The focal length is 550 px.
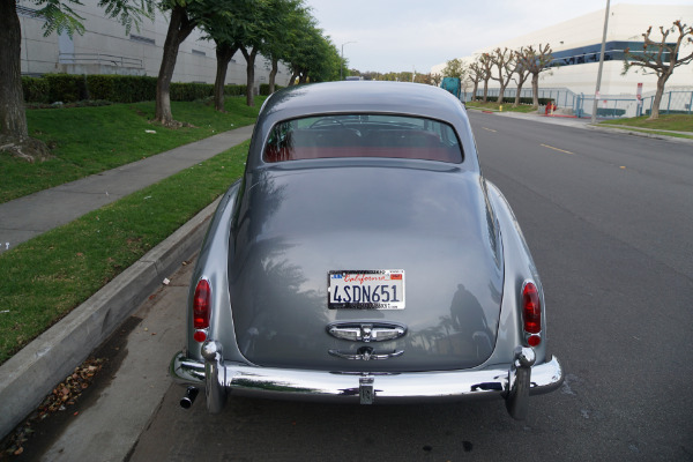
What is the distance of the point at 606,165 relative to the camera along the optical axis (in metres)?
13.2

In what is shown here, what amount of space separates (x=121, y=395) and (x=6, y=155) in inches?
310

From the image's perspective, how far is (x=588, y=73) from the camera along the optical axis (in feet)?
190

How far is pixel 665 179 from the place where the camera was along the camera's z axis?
11227mm

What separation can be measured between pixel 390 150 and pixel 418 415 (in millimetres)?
1664

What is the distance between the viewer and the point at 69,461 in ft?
9.09

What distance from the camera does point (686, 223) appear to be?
24.3 feet

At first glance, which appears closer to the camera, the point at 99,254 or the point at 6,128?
the point at 99,254

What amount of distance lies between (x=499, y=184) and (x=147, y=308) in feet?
23.9

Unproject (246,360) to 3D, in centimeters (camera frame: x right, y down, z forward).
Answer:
(-48, 62, 264)

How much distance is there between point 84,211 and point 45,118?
26.5ft

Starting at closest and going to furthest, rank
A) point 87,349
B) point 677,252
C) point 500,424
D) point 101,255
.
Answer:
point 500,424 < point 87,349 < point 101,255 < point 677,252

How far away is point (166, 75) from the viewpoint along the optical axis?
17016 millimetres

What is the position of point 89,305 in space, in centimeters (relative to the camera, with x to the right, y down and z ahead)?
(-191, 55, 411)

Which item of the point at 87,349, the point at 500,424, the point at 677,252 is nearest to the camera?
the point at 500,424

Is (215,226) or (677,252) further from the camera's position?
(677,252)

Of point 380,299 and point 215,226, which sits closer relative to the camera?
point 380,299

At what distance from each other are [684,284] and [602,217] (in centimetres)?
265

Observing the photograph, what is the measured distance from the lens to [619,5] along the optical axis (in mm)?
55188

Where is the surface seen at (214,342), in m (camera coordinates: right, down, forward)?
(-0.62, 0.52, 2.59)

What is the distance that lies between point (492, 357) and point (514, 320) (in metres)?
0.21

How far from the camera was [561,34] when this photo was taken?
6806 cm

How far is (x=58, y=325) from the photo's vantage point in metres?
3.75
